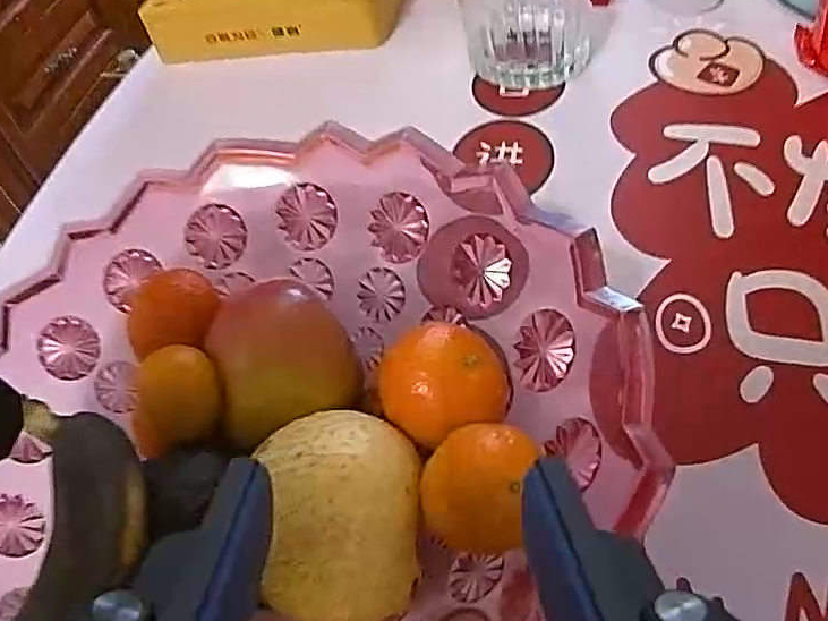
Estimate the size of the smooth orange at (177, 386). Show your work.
Real span ~ 3.6 cm
Edges: (168, 346), (190, 442)
Apparent span = sqrt((190 - 168)**2 + (442 - 346)**2) = 98 px
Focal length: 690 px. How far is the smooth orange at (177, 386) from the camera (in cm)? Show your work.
Depth = focal length * real span / apparent span = 690 * 3.6 / 98 = 25.3 cm
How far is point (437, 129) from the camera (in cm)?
38.4
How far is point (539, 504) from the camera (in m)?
0.106
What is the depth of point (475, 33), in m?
0.381
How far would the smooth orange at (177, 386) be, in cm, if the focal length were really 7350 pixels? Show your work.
Depth = focal length * real span / apparent span = 7350 * 3.6 / 98 = 270.0 cm
